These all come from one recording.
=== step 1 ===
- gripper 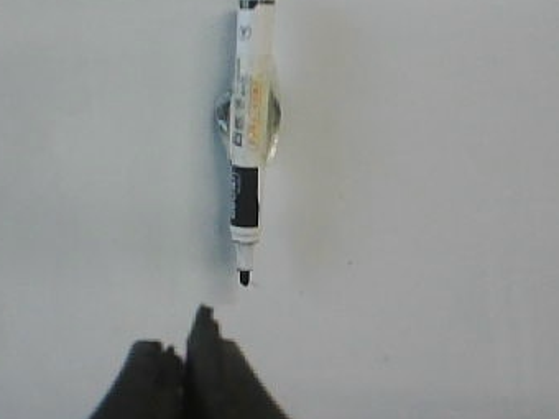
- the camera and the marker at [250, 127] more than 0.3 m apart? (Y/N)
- Y
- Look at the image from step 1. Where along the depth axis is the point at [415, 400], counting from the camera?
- 0.414 m
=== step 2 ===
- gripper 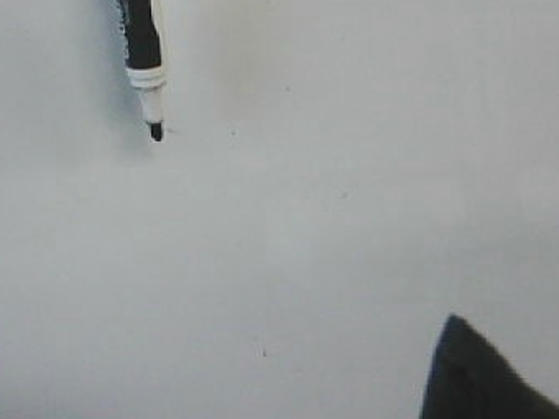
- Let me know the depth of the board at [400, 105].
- 0.320 m
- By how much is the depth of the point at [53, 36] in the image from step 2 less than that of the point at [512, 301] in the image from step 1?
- 0.116 m
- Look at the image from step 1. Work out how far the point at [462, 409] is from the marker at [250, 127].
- 0.181 m
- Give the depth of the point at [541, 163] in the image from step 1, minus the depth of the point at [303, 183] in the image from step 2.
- 0.059 m
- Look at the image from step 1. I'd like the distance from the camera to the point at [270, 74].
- 0.355 m
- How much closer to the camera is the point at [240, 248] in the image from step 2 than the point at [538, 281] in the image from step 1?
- 0.060 m
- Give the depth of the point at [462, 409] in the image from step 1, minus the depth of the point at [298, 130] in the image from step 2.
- 0.097 m
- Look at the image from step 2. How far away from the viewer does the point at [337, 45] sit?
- 0.305 m
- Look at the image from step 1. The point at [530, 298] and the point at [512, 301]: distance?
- 0.008 m
